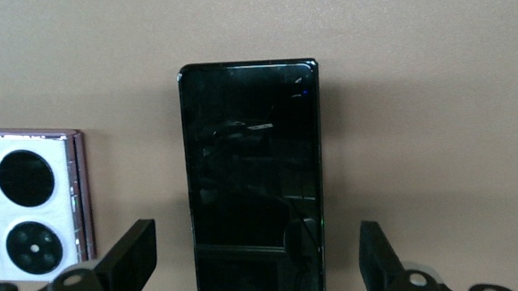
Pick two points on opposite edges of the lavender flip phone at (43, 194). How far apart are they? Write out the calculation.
Actual span: about 8.6 cm
Edge pixels: (43, 130), (43, 280)
Span in pixels = 280 - 130 = 150 px
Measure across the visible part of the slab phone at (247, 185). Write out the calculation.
Actual span: about 7.0 cm
Edge pixels: (187, 188), (322, 182)
Span in pixels = sqrt((322 - 187)^2 + (188 - 182)^2) = 135 px
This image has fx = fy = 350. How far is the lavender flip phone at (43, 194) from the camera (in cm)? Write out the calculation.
Distance from the camera = focal length * actual span / span in pixels = 350 * 8.6 / 150 = 20.1 cm
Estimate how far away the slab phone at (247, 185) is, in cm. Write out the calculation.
Distance from the camera = focal length * actual span / span in pixels = 350 * 7.0 / 135 = 18.1 cm
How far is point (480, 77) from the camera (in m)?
0.173
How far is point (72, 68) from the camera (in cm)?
18.7
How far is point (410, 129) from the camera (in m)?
0.180
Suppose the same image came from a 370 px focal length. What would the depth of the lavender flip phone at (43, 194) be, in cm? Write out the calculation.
Distance from the camera = focal length * actual span / span in pixels = 370 * 8.6 / 150 = 21.2 cm
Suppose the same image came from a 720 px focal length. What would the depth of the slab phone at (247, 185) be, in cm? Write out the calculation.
Distance from the camera = focal length * actual span / span in pixels = 720 * 7.0 / 135 = 37.3 cm
